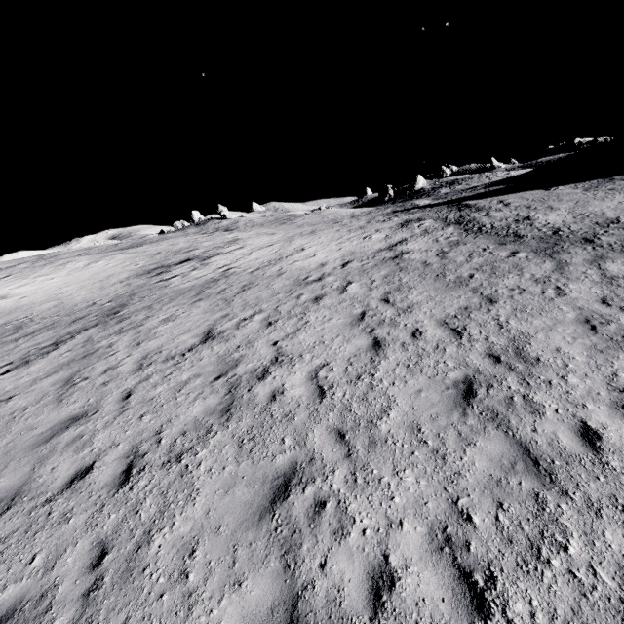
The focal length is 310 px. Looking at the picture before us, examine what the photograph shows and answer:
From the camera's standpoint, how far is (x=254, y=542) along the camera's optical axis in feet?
14.7

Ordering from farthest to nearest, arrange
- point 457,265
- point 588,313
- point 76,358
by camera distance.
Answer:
point 457,265 > point 76,358 > point 588,313

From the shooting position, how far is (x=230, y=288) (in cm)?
1475

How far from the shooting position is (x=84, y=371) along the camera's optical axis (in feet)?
31.8

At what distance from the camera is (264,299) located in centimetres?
1271

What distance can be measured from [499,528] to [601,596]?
102 cm

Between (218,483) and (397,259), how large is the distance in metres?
12.0

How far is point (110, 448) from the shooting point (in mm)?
6582

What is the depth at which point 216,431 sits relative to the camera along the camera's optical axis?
6.56 m

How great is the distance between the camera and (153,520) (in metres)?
5.04

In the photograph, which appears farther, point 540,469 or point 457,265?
point 457,265

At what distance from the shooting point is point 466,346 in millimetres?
7801

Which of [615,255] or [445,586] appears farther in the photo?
[615,255]

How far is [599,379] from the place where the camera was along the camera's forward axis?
20.2 ft

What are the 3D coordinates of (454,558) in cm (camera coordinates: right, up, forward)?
(181, -311, 395)

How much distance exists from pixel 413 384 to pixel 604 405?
3282 millimetres

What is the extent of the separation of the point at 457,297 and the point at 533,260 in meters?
4.25

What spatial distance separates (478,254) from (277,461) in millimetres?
12048

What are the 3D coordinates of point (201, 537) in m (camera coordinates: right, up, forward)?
(-1.66, -3.38, 4.67)

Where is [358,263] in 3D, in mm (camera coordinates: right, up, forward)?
(2224, 2318, 14984)

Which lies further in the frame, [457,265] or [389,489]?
[457,265]

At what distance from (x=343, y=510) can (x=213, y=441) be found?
301 cm

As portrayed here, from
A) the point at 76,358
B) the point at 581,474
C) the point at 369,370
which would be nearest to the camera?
the point at 581,474
